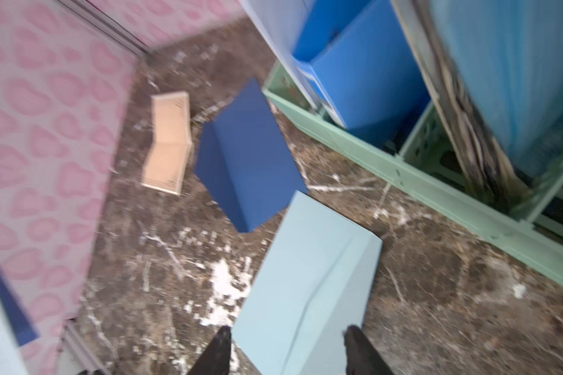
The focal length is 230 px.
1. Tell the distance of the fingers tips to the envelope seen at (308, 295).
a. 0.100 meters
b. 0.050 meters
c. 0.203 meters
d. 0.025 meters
c.
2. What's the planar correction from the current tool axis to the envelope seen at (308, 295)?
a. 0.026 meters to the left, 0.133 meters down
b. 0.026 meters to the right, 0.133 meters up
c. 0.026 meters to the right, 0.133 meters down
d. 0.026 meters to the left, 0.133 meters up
c.
